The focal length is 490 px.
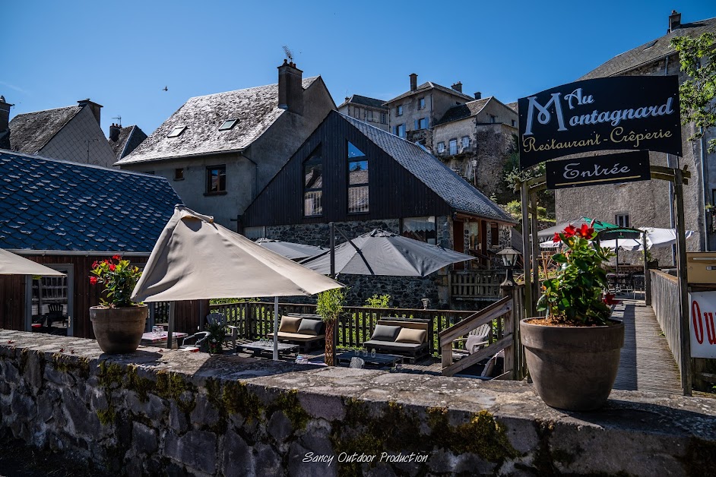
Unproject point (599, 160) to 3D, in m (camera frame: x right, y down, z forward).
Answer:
(2.04, -0.66, 4.11)

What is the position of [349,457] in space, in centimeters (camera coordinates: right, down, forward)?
(-4, 112, 249)

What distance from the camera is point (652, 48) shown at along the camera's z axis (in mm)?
25344

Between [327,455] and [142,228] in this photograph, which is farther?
[142,228]

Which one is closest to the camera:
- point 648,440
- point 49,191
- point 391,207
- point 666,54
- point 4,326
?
point 648,440

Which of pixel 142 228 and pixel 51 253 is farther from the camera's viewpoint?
pixel 142 228

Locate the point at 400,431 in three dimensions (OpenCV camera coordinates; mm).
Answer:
(204, 933, 2357)

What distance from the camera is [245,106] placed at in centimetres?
2422

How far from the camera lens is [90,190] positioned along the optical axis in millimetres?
13547

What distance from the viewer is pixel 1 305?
955 centimetres

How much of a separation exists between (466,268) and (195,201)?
41.1ft

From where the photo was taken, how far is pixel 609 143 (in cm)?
405

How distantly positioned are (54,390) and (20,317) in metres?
7.25

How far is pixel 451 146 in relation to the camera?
4812cm

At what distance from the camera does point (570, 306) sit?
2.25 metres

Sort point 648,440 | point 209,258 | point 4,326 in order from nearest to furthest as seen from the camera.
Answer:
point 648,440
point 209,258
point 4,326

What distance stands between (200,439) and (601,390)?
7.55 feet

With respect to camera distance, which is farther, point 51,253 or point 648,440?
point 51,253

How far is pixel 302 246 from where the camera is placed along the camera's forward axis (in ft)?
44.4

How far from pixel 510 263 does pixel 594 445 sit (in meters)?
8.54

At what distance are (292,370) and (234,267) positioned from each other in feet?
2.97

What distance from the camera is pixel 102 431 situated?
3605mm

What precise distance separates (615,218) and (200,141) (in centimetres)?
2104
